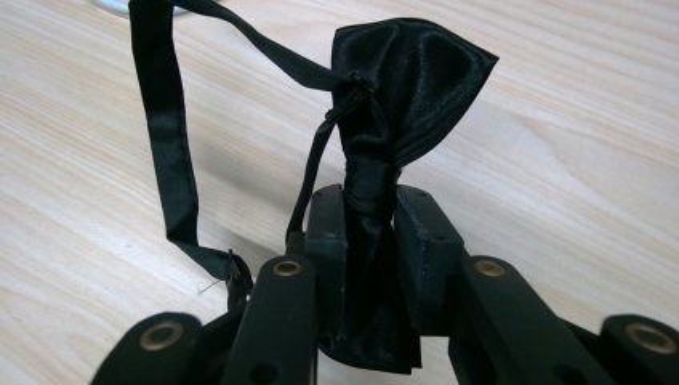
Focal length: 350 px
what depth is the spot at <634, 60> at
Use a full sentence.
Answer: From where the picture was taken, the spot at <634, 60> is about 17.2 cm away.
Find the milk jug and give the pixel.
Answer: This image doesn't seem to have a milk jug in it.
distance from camera to the table at <577, 161>? Use a full sentence.
Answer: The camera is separated from the table at <577, 161> by 16.7 cm.
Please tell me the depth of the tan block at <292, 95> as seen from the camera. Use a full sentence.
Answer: This photo doesn't show any tan block.
